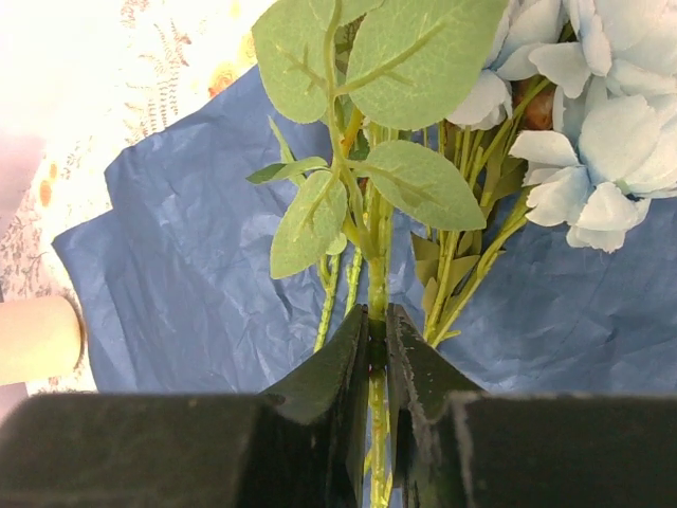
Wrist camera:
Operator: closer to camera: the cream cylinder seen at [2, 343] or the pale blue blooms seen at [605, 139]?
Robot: The pale blue blooms
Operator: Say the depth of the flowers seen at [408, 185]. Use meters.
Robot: 0.12 m
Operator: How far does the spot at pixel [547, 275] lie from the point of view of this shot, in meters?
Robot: 0.22 m
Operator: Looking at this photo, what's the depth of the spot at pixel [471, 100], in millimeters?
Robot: 172 mm
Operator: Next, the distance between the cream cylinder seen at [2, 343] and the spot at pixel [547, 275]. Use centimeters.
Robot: 56 cm
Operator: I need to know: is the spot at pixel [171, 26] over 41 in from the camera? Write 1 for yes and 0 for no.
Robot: 0
